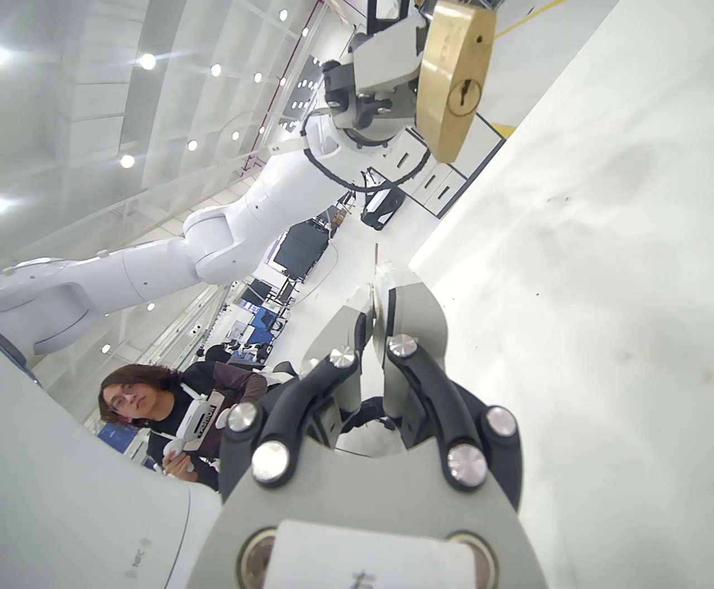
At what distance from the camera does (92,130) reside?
2.862 meters

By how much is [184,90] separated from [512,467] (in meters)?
5.310

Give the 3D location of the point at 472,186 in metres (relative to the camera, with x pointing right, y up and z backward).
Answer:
(0.200, 0.171, -0.461)

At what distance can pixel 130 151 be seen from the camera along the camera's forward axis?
3.510 metres

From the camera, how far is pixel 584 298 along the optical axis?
0.194 metres

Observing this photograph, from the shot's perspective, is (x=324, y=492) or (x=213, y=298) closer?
(x=324, y=492)

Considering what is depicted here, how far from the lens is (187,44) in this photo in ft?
10.606

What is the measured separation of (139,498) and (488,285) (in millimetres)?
495

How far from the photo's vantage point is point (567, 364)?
7.15 inches

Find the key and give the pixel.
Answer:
(375,266)

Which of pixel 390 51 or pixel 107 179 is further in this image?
pixel 107 179

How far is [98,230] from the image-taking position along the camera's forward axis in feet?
12.362

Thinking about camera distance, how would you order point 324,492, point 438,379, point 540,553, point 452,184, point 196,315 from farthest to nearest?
point 196,315, point 452,184, point 540,553, point 438,379, point 324,492

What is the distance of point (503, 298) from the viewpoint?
0.271 metres

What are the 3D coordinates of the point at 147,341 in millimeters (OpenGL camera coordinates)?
(-3888, -1034, -4781)

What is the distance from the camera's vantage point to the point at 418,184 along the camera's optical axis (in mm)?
2344

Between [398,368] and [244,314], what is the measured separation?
16.775ft

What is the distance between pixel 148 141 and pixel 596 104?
511.1 cm
